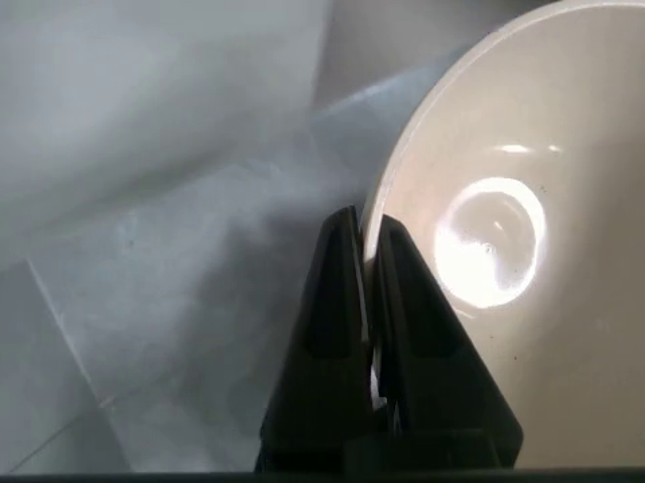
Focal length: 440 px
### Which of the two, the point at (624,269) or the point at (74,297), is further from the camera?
the point at (74,297)

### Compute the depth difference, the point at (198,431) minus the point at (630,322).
~48.2 cm

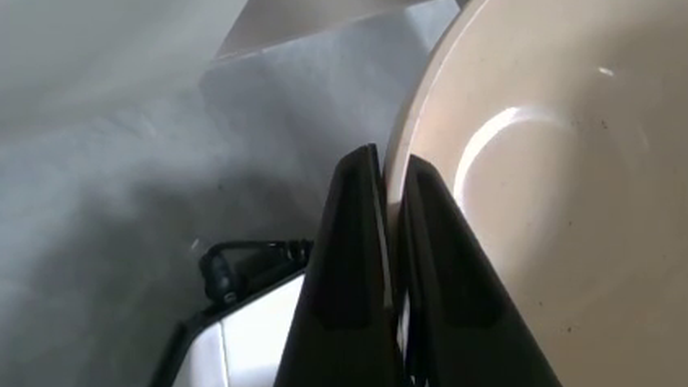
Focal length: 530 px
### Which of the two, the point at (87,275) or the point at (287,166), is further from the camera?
the point at (287,166)

